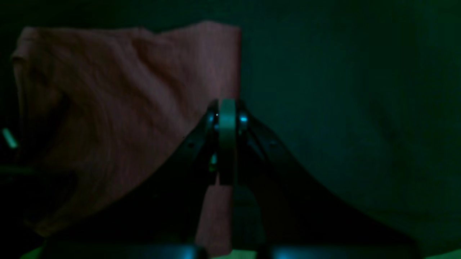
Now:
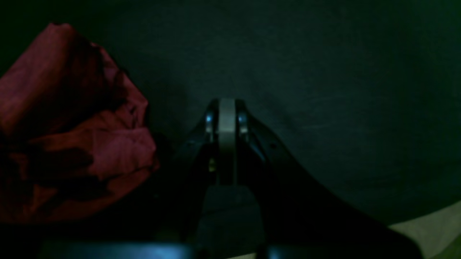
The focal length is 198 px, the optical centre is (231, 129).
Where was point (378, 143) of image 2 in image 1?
out of view
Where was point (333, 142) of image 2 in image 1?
[424, 169]
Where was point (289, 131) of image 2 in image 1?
[385, 145]
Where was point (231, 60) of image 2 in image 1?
[350, 58]
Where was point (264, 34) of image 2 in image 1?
[393, 40]
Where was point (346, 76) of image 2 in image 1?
[460, 106]
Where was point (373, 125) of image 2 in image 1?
out of view
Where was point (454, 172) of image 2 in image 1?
out of view
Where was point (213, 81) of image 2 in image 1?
[325, 74]
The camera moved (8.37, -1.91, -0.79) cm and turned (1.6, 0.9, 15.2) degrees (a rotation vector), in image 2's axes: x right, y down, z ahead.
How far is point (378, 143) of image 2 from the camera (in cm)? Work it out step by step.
Match in image 1: out of view, so can't triangulate
Depth ≈ 19.5 cm
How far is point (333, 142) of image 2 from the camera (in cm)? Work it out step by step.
Match in image 1: (424, 169)
Lens distortion: small
With the camera's turn undone = (424, 169) rotated by (-1.6, -0.9, -15.2) degrees = (423, 123)
Parallax in x = 423 − 333 = 90 px
Pixels from centre = 423 − 231 = 192 px
Depth = (focal length × move right − pixels from centre × move ahead) / parallax = (198 × 8.37 − 192 × (-0.79)) / 90 = (1657.26 − (-151.68)) / 90 = 1808.94 / 90 = 20.1 cm
